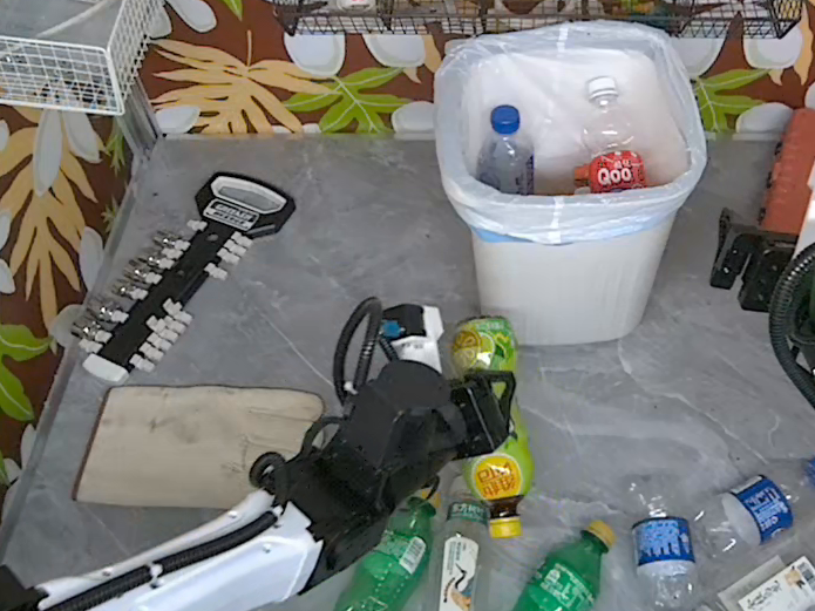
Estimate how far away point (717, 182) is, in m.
1.19
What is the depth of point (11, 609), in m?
0.44
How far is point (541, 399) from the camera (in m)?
0.99
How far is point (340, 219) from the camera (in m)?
1.14
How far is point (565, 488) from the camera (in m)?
0.91
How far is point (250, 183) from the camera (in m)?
1.15
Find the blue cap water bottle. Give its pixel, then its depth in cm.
(759, 509), 84.3 cm
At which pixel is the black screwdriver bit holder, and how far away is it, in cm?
(122, 335), 101.4 cm
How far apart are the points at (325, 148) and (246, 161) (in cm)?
11.2
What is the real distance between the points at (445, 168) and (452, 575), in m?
0.38
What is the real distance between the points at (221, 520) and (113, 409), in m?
0.47
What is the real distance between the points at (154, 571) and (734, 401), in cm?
66.5
